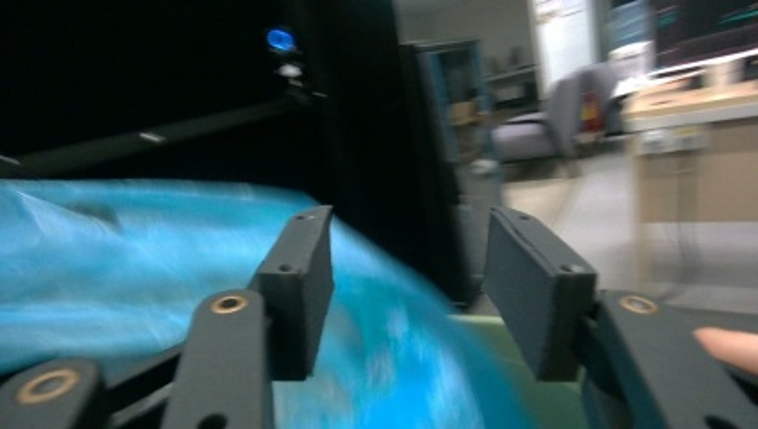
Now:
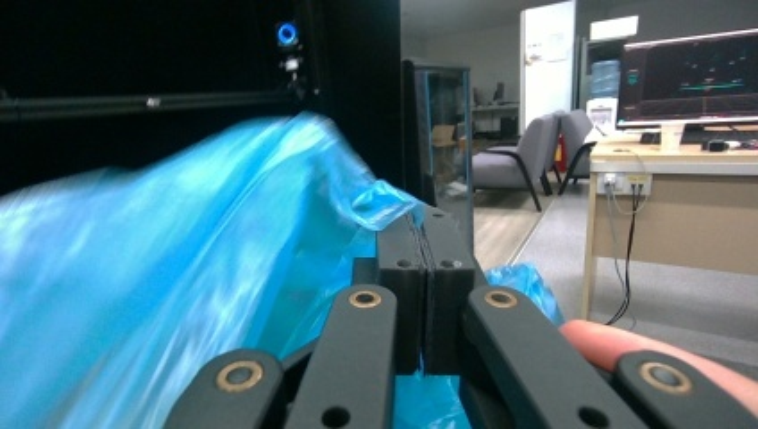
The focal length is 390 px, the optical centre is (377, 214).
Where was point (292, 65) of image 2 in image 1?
[288, 70]
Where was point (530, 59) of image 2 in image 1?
[540, 18]
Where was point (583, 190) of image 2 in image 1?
[620, 148]
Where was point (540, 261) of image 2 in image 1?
[584, 232]
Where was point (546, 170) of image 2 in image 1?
[577, 132]
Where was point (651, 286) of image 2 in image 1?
[710, 246]
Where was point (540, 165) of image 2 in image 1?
[570, 128]
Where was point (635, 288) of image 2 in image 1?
[691, 250]
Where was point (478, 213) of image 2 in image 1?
[508, 188]
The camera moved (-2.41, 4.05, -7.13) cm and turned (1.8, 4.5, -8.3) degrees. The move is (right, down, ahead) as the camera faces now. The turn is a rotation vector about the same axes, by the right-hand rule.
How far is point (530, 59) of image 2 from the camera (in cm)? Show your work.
Same point in image 1: (540, 18)
Lens distortion: small
With the camera's turn undone = (540, 18) rotated by (-1.8, -4.5, 8.3) degrees = (527, 61)
Shift in x = 527 - 530 = -3 px, too small to triangulate
Estimated depth: about 423.3 cm
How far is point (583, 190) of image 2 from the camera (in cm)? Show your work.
Same point in image 1: (620, 148)
Lens distortion: small
With the camera's turn undone = (620, 148) rotated by (-1.8, -4.5, 8.3) degrees = (584, 195)
Shift in y = 195 - 190 = 5 px, too small to triangulate
Estimated depth: about 369.6 cm
